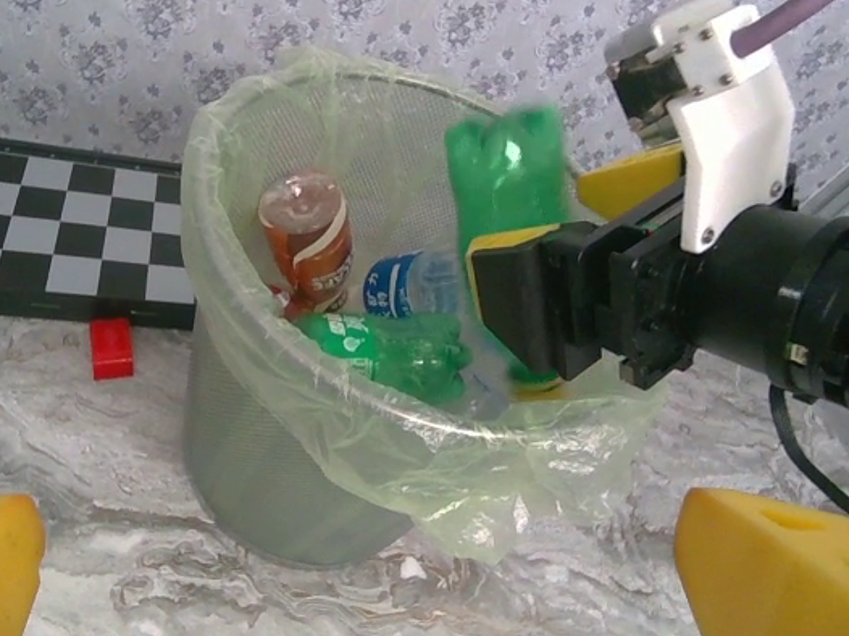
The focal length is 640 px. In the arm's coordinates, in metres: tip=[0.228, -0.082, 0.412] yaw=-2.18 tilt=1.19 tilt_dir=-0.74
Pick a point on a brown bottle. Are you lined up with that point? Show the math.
Brown bottle: pixel (305, 234)
Where the gripper would land if lowered vertically: below the picture
Gap right in the picture ≈ 0.028 m
Gap up in the picture ≈ 0.264 m
Picture right, in the arm's axes = (cos(yaw), sin(yaw)) = (cos(-2.18), sin(-2.18)) = (-0.572, -0.820)
Picture up, in the arm's axes = (-sin(yaw), cos(yaw)) = (0.820, -0.572)
Move = gap right × picture right + gap up × picture up = 0.028 × (-0.572, -0.820) + 0.264 × (0.820, -0.572) = (0.200, -0.174) m
Goal = tip + move = (0.228, -0.082) + (0.200, -0.174) = (0.428, -0.256) m
Length of the move = √(0.200² + (-0.174)²) = 0.265 m
Lined up (within 0.02 m)? 0.265 ≥ 0.02, so no
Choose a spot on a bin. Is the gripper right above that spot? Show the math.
Bin: pixel (202, 223)
Where the gripper would land if lowered vertically: below the picture
Gap right in the picture ≈ -0.035 m
Gap up in the picture ≈ 0.177 m
Picture right, in the arm's axes = (cos(yaw), sin(yaw)) = (cos(-2.18), sin(-2.18)) = (-0.572, -0.820)
Picture up, in the arm's axes = (-sin(yaw), cos(yaw)) = (0.820, -0.572)
Move = gap right × picture right + gap up × picture up = -0.035 × (-0.572, -0.820) + 0.177 × (0.820, -0.572) = (0.165, -0.073) m
Goal = tip + move = (0.228, -0.082) + (0.165, -0.073) = (0.393, -0.155) m
Length of the move = √(0.165² + (-0.073)²) = 0.180 m
Lined up (within 0.02 m)? 0.180 ≥ 0.02, so no
